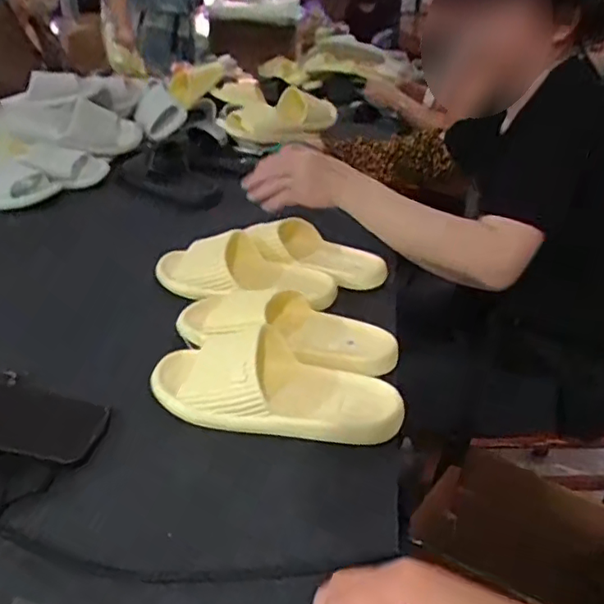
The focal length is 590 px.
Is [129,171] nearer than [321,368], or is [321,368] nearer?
[321,368]

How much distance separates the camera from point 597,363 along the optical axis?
3.532 feet

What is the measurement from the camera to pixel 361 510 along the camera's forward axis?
481 millimetres

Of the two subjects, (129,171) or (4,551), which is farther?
(129,171)

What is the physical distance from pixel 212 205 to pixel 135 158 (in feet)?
0.633

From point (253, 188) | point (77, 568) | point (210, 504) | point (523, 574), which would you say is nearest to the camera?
point (77, 568)

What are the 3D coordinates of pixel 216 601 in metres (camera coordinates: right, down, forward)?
(-0.060, 0.208, 0.408)

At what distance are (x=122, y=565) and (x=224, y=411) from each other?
0.161 metres

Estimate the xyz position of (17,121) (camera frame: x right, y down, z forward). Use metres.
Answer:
(-0.634, -0.403, 1.306)

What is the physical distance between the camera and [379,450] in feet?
1.755

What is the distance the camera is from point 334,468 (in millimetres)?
518

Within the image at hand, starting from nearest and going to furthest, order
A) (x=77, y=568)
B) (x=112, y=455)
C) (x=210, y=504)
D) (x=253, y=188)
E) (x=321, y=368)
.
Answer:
(x=77, y=568) → (x=210, y=504) → (x=112, y=455) → (x=321, y=368) → (x=253, y=188)

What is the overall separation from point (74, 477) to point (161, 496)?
78mm

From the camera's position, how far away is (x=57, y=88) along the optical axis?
130.2 cm

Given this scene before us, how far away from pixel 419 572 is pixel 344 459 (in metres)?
0.218

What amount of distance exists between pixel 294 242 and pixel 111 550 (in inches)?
21.91

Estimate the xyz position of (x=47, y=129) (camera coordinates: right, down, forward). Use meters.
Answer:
(-0.571, -0.387, 1.312)

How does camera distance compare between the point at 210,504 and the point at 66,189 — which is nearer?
the point at 210,504

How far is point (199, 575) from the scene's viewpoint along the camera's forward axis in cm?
42.9

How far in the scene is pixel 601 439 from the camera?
1.132 m

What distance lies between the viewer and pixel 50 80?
1.293m

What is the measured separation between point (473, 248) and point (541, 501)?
48.5 centimetres

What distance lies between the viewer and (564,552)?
998mm
